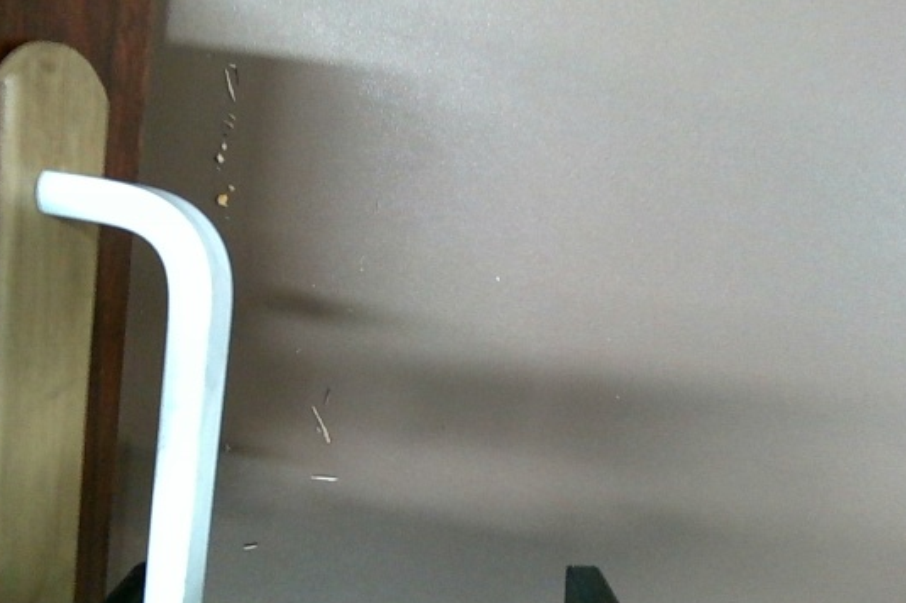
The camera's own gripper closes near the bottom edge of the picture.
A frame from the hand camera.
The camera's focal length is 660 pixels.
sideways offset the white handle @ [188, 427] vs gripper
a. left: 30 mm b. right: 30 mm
a
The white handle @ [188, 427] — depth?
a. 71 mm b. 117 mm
b
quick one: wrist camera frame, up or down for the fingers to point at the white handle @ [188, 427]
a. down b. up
b
